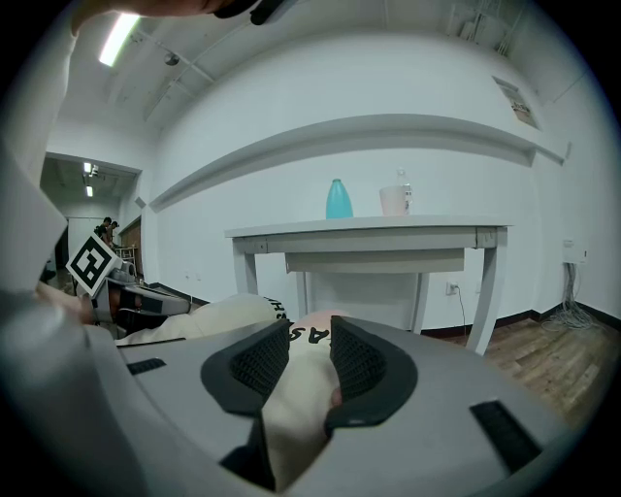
Relative to the spot at (214, 170), how far back does the spot at (176, 236) sit? Use inches.
The spot at (176, 236) is farther by 14.0 inches.
Relative to the spot at (434, 174), how far back does the spot at (240, 142) sit? Use inches.
The spot at (240, 142) is farther by 11.7 inches.
Relative to the spot at (270, 373), how far back does the spot at (207, 277) sit? Use inches.
The spot at (207, 277) is farther by 53.3 inches.
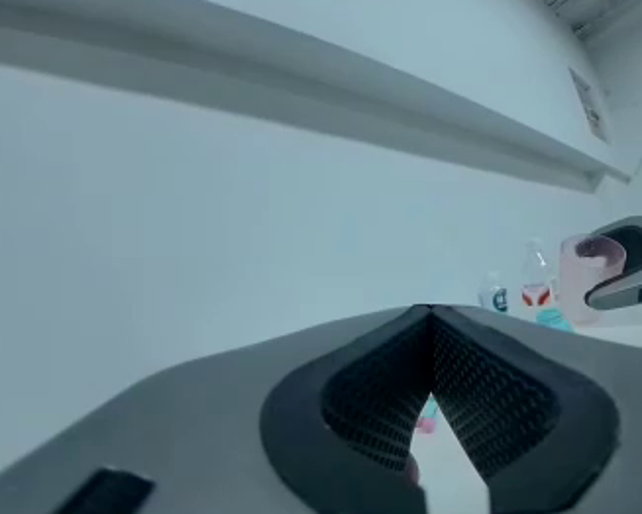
Relative to the spot at (531, 32), how far back does the spot at (593, 42) sit? Use inches.
The spot at (593, 42) is farther by 15.5 inches.
Relative to the spot at (511, 346), how far back does the spot at (317, 165) sit? Use inches.
The spot at (317, 165) is farther by 26.2 inches.
